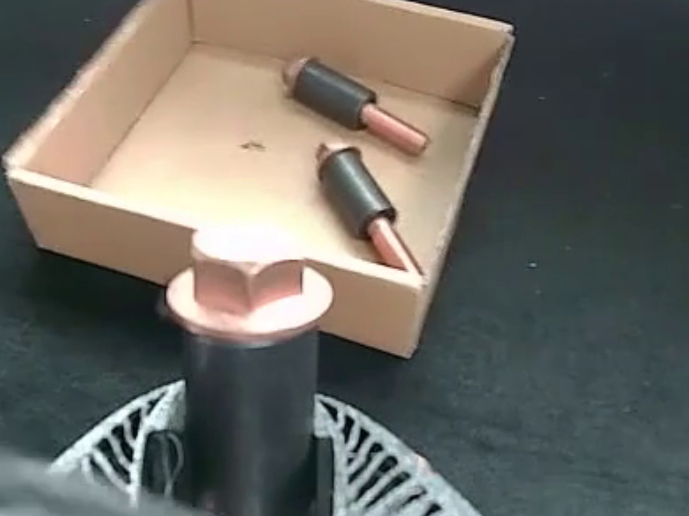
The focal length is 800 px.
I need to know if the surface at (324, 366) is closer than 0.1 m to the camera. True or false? false
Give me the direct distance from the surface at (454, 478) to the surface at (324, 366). Straight line: 0.060 m.
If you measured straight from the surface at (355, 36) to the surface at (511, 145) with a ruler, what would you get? The distance is about 0.086 m.
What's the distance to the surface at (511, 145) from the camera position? 0.372 m, roughly.
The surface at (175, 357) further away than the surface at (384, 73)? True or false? false
